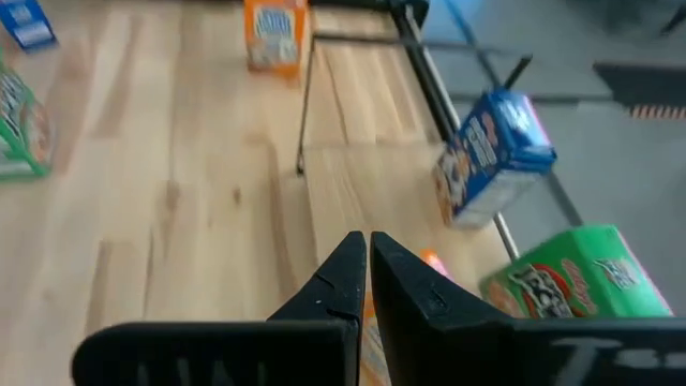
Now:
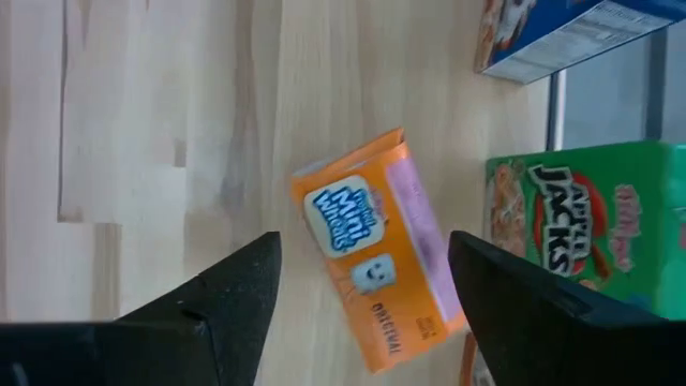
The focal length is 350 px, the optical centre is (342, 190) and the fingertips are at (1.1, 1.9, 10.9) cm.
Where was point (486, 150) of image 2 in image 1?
[474, 277]
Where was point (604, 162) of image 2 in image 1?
[547, 251]
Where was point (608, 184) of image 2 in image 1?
[556, 263]
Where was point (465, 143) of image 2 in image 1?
[461, 275]
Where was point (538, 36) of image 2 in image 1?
[475, 194]
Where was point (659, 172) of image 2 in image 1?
[575, 244]
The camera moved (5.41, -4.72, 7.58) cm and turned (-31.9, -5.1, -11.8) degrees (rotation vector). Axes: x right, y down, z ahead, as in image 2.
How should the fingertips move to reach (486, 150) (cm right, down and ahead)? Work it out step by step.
Match in image 1: (474, 277)
Lens distortion: small
With the camera's turn undone = (474, 277) rotated by (31.9, 5.1, 11.8) degrees = (510, 108)
Parallax in y = 108 − 150 = -42 px
Pixels from centre = 108 − 190 = -82 px
Depth = (focal length × move down − pixels from centre × move ahead) ÷ parallax = (350 × (-4.72) − (-82) × 7.58) ÷ (-42) = (-1652 − (-621.56)) ÷ (-42) = -1030.44 ÷ (-42) = 24.5 cm
Right of the camera = (x − centre x) × depth ÷ focal length = (486 − 342) × 24.5 ÷ 350 = 10.1 cm
Down from the camera = (y − centre y) × depth ÷ focal length = (150 − 190) × 24.5 ÷ 350 = -2.8 cm
From the fingertips = (right, down, depth) − fingertips = (10.1, -2.8, 24.5) − (1.1, 1.9, 10.9) = (9.0, -4.7, 13.6) cm
Between the fingers? no
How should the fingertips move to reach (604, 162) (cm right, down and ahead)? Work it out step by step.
Match in image 1: (547, 251)
Lens distortion: small
With the camera's turn undone = (547, 251) rotated by (31.9, 5.1, 11.8) degrees = (601, 98)
Parallax in y = 98 − 162 = -64 px
Pixels from centre = 98 − 190 = -92 px
Depth = (focal length × move down − pixels from centre × move ahead) ÷ parallax = (350 × (-4.72) − (-92) × 7.58) ÷ (-64) = (-1652 − (-697.36)) ÷ (-64) = -954.64 ÷ (-64) = 14.9 cm
Right of the camera = (x − centre x) × depth ÷ focal length = (604 − 342) × 14.9 ÷ 350 = 11.2 cm
Down from the camera = (y − centre y) × depth ÷ focal length = (162 − 190) × 14.9 ÷ 350 = -1.2 cm
From the fingertips = (right, down, depth) − fingertips = (11.2, -1.2, 14.9) − (1.1, 1.9, 10.9) = (10.1, -3.1, 4.0) cm
Between the fingers? no
